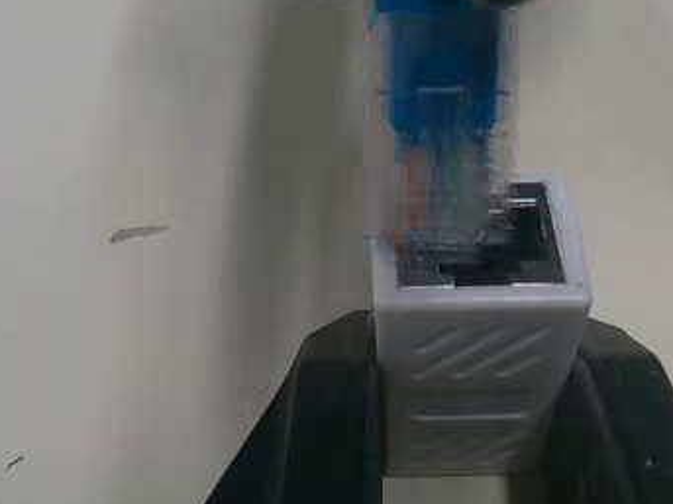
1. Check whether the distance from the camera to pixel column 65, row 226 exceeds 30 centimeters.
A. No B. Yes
A. No
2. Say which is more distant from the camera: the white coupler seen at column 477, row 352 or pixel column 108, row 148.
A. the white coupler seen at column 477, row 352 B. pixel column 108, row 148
B. pixel column 108, row 148
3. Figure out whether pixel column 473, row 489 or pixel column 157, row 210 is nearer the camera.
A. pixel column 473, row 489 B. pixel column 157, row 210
A. pixel column 473, row 489
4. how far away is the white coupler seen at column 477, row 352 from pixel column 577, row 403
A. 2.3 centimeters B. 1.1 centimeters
B. 1.1 centimeters
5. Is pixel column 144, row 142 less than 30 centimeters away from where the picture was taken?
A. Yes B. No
A. Yes
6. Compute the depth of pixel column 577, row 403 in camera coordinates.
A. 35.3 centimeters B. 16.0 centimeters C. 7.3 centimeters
C. 7.3 centimeters
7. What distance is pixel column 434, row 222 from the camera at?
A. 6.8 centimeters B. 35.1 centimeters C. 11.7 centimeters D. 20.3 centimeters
A. 6.8 centimeters
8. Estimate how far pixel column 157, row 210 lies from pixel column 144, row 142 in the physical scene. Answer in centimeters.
1.8 centimeters
